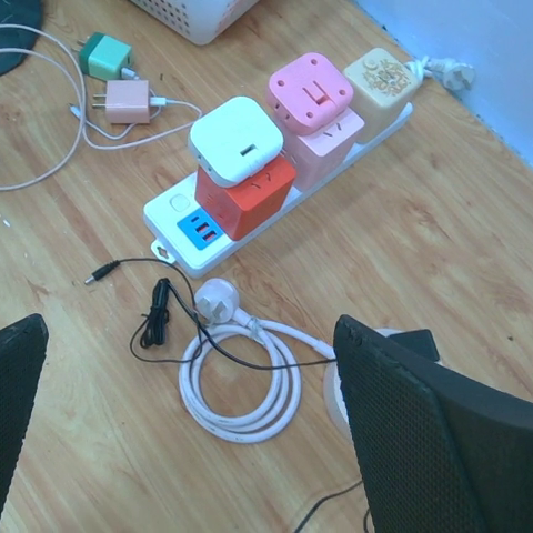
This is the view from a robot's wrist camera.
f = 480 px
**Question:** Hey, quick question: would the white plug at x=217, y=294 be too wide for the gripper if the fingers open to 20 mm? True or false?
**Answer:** true

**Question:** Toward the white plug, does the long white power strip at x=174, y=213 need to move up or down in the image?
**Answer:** down

